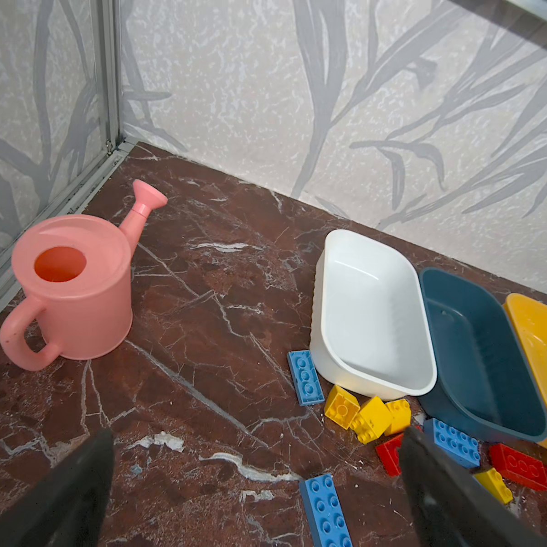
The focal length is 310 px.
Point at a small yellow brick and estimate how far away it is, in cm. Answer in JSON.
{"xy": [341, 407], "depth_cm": 37.9}
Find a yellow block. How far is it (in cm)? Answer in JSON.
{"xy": [371, 422], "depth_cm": 36.4}
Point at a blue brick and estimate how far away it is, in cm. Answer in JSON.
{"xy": [326, 519], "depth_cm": 30.3}
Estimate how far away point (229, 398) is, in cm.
36.3
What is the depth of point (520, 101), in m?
0.494
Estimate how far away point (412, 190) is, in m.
0.620
